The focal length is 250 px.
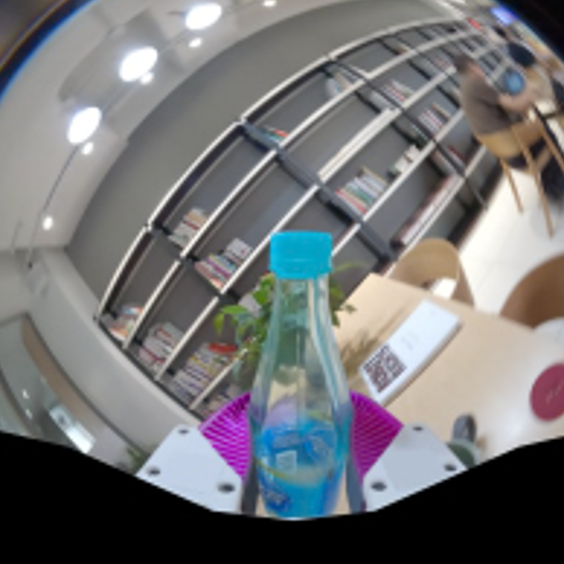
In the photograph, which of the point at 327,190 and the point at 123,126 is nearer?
the point at 327,190

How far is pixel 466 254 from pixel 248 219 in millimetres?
1857

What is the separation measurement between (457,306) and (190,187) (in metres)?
2.058

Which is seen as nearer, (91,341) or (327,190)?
(327,190)

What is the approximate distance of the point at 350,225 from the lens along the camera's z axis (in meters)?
1.871

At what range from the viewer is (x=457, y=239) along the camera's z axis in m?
1.936

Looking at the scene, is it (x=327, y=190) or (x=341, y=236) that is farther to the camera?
(x=341, y=236)

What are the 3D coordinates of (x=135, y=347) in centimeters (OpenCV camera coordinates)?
(-142.9, 61.6, 210.1)

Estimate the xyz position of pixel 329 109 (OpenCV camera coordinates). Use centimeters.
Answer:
(36.9, -141.6, 168.9)

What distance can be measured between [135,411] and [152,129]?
2756 millimetres

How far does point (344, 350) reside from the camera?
2.487 feet

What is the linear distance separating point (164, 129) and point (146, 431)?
2.975 m

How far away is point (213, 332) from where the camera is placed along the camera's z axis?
213.6cm

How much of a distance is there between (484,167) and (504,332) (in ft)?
9.027

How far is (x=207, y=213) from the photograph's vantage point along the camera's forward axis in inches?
79.76

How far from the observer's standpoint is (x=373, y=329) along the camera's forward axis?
70.1 centimetres

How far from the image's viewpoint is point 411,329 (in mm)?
510

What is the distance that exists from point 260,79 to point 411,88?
155.0cm

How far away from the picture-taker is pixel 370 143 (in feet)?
6.250

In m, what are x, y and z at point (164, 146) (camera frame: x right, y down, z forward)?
(-1.125, -1.278, 1.957)

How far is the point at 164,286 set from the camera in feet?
6.150
